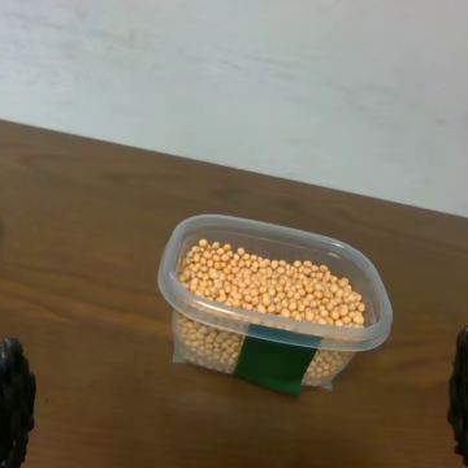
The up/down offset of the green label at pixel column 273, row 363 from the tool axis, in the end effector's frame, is 12.3 cm down.
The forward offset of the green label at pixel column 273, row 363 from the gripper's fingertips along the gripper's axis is 14.5 cm.
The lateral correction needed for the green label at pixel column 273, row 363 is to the right.
